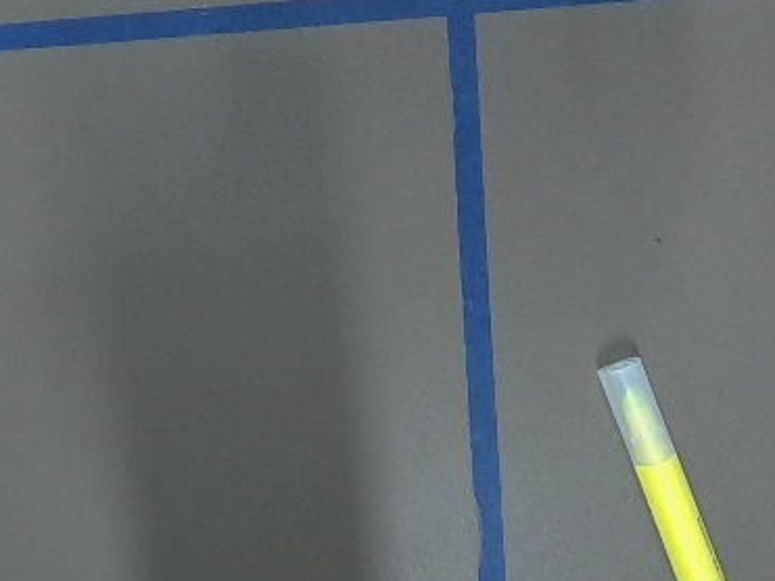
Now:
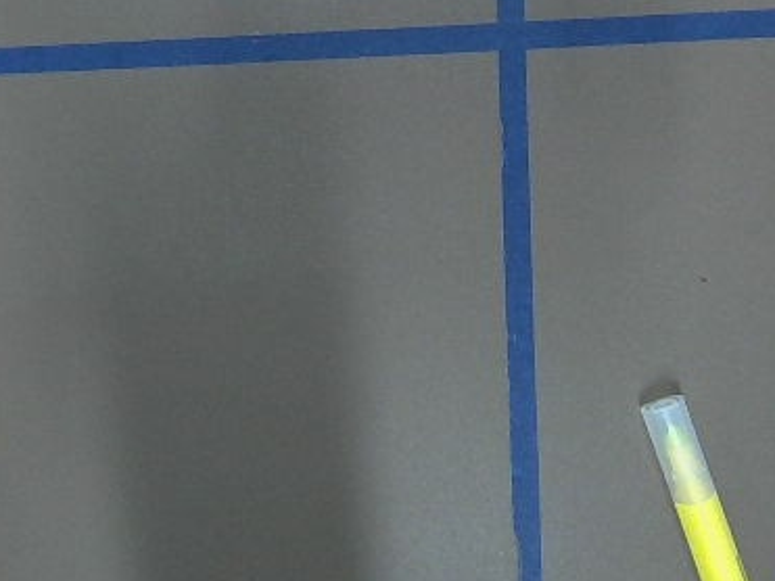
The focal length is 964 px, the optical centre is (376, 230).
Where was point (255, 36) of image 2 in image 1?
[205, 8]
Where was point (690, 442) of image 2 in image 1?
[648, 403]
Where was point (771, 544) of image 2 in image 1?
[733, 505]
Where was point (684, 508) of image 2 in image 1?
[643, 470]
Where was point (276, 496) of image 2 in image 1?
[237, 467]
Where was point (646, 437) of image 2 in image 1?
[604, 400]
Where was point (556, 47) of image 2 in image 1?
[505, 10]
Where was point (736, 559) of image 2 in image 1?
[697, 520]
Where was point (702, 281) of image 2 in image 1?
[658, 242]
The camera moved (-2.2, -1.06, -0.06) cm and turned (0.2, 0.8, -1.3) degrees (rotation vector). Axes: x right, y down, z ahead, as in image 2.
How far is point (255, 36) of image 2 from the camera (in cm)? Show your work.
Match in image 1: (205, 8)
Lens distortion: small
Corrected for the turn = (205, 8) rotated by (-0.2, -0.8, 1.3) degrees = (196, 7)
Parallax in x = 196 − 255 = -59 px
Pixels from centre = 196 − 376 = -180 px
Depth = (focal length × move right − pixels from centre × move ahead) / parallax = (964 × (-2.2) − (-180) × (-0.06)) / (-59) = (-2120.8 − 10.8) / (-59) = -2131.6 / (-59) = 36.1 cm
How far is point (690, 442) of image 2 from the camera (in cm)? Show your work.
Match in image 1: (648, 403)
Lens distortion: small
Corrected for the turn = (648, 403) rotated by (-0.2, -0.8, 1.3) degrees = (630, 412)
Parallax in x = 630 − 690 = -60 px
Pixels from centre = 630 − 376 = 254 px
Depth = (focal length × move right − pixels from centre × move ahead) / parallax = (964 × (-2.2) − 254 × (-0.06)) / (-60) = (-2120.8 − (-15.24)) / (-60) = -2105.56 / (-60) = 35.1 cm
